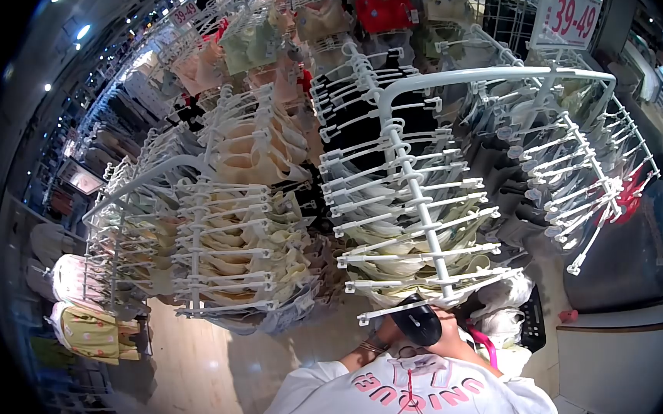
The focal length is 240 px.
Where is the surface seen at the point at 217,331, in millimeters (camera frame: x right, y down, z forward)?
(-957, 1012, 1595)

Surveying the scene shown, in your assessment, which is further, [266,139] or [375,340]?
[266,139]

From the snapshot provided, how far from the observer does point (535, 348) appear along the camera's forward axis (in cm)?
66.2

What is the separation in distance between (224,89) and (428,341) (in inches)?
31.10

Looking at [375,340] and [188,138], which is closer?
[375,340]

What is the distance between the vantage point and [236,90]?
143.2cm

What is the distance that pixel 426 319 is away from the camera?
1.130ft

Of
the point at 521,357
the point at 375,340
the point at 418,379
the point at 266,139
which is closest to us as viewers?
the point at 418,379

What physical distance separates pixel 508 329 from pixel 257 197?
1192mm

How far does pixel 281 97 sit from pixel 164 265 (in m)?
1.09

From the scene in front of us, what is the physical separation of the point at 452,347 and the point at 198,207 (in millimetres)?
557

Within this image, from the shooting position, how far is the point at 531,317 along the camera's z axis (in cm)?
78.3

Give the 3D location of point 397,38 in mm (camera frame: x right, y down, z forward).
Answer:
(391, -1057, 1166)

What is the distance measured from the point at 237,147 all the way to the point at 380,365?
73.1cm

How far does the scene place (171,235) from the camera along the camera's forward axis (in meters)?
0.62

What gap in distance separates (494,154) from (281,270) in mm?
569

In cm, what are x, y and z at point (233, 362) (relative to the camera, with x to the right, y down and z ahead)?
(-79.4, 120.8, 145.2)

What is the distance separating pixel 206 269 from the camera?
522 mm

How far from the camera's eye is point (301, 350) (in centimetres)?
139.7

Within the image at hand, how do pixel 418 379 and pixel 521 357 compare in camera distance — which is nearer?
pixel 418 379

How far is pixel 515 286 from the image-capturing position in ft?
2.50

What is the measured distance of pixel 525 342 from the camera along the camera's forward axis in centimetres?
78.3

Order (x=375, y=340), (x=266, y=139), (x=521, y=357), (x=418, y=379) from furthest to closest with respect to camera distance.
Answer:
(x=521, y=357)
(x=266, y=139)
(x=375, y=340)
(x=418, y=379)
